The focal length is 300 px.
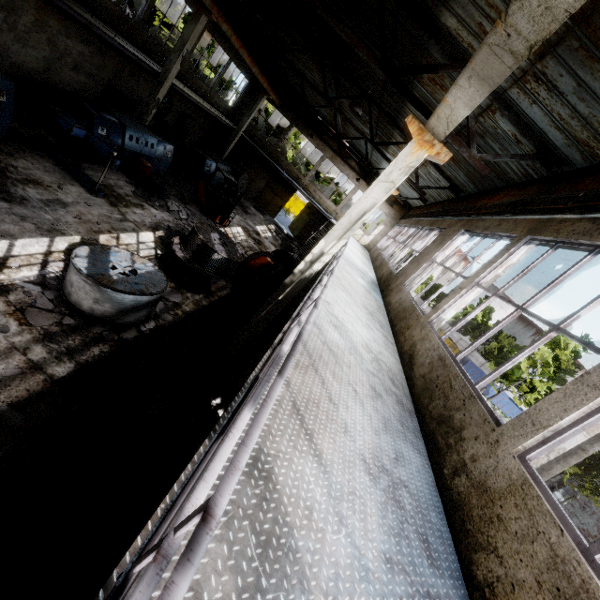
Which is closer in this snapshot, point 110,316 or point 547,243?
point 547,243

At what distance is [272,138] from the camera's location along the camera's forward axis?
30.9 m

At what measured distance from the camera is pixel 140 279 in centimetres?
724

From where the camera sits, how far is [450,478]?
337cm

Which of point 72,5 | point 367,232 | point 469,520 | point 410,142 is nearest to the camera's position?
point 469,520

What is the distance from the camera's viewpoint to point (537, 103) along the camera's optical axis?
6.04m

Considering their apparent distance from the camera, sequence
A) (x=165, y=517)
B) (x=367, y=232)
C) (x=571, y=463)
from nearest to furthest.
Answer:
(x=165, y=517) < (x=571, y=463) < (x=367, y=232)

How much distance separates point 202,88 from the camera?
22.4m

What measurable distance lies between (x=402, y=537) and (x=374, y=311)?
6.53 meters

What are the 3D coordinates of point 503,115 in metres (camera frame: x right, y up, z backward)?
(4.86, 4.39, -7.15)

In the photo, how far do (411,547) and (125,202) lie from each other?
13.6 m

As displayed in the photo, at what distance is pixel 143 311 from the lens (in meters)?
7.19

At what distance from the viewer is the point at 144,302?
23.0 ft

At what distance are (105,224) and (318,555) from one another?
36.5 feet

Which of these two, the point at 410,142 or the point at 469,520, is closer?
the point at 469,520

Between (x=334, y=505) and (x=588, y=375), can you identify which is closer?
(x=334, y=505)

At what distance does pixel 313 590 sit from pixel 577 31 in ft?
24.0

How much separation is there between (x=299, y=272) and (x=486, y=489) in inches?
221

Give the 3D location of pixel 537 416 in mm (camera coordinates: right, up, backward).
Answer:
(2452, -1204, -3096)

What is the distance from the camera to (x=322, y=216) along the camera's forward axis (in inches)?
1133

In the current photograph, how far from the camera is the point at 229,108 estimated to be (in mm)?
26797

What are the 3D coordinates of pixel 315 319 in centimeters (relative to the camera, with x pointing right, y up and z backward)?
(24, -30, -470)

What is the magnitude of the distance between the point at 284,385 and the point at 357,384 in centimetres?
154
